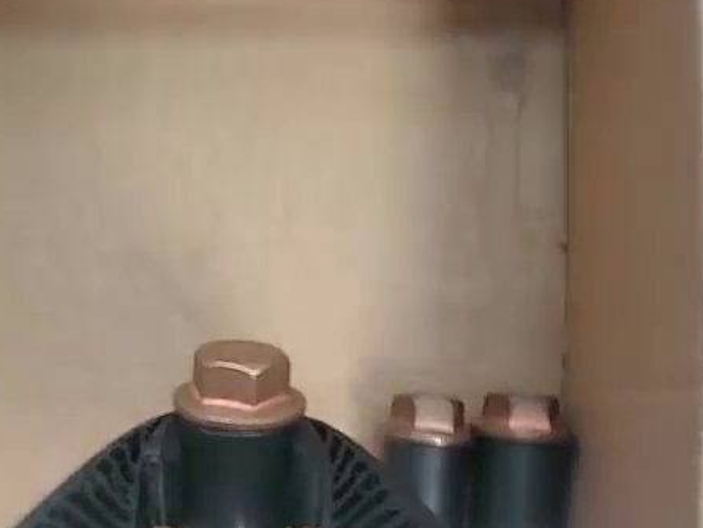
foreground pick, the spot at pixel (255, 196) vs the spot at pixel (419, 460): the spot at pixel (419, 460)
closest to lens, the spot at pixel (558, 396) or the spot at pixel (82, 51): the spot at pixel (558, 396)
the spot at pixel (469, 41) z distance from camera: 18 cm
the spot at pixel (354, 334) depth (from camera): 17 cm
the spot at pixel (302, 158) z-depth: 18 cm
